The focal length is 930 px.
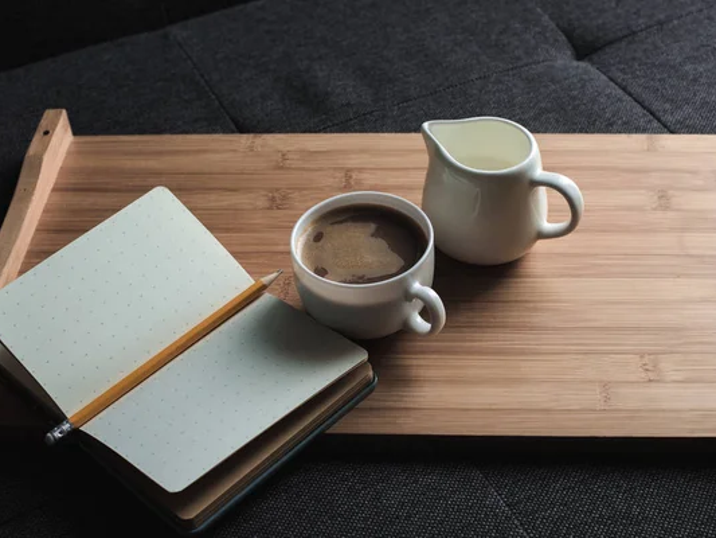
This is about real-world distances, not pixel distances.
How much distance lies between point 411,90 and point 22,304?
0.61 m

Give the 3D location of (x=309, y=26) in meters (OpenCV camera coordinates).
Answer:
(-0.07, -0.35, 1.35)

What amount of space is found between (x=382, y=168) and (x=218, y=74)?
1.27 ft

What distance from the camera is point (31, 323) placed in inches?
32.0

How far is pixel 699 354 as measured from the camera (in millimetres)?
830

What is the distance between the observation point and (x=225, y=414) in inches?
29.6

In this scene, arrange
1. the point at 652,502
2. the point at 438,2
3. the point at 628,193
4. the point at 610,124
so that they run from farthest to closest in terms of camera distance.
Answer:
the point at 438,2
the point at 610,124
the point at 628,193
the point at 652,502

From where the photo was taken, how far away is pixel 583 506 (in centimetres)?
79

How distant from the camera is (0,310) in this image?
82cm

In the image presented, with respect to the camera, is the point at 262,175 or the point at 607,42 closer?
the point at 262,175

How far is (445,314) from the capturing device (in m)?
0.84

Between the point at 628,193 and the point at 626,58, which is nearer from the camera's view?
the point at 628,193

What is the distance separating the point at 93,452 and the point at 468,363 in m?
0.33

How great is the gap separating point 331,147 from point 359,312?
0.30m

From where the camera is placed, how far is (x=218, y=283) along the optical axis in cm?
85

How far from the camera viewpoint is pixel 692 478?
80 cm

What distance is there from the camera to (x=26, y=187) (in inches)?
39.5

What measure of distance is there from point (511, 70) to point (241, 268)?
57 cm

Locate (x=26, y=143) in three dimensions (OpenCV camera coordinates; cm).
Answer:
(-42, -16, 119)

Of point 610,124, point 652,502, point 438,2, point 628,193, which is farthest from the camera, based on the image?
point 438,2

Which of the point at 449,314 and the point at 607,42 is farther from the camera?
the point at 607,42

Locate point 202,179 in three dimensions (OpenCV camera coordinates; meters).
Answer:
(-0.17, -0.10, 1.02)

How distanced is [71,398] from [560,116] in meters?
0.70
